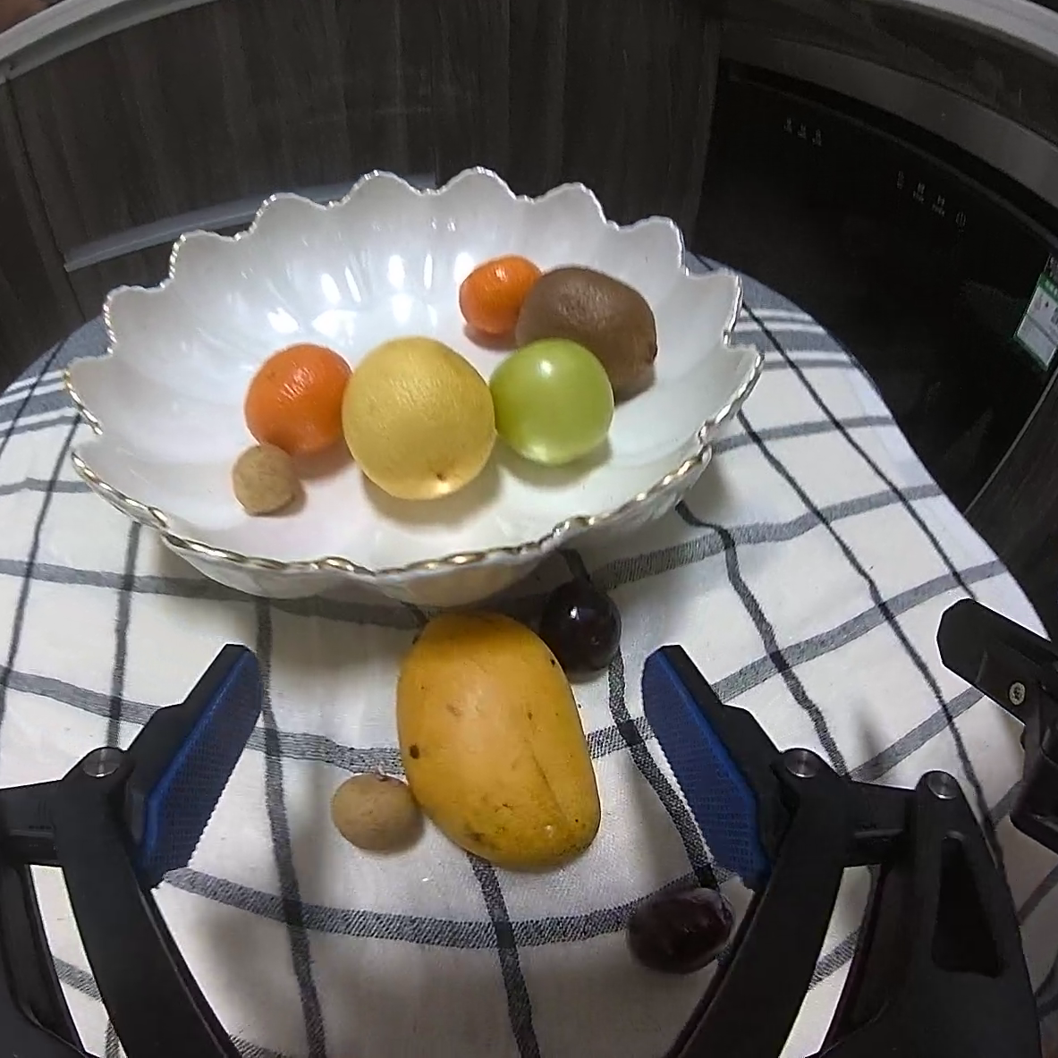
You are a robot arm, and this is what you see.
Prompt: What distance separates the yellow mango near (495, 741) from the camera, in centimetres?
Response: around 12.3 centimetres

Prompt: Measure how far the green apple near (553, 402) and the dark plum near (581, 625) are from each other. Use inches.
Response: around 3.1 inches

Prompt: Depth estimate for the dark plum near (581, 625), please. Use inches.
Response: around 6.2 inches

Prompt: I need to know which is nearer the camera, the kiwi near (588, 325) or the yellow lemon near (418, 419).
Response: the yellow lemon

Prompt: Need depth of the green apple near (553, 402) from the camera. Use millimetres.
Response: around 188 millimetres

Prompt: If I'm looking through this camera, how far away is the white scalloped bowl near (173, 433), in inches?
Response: around 8.4 inches

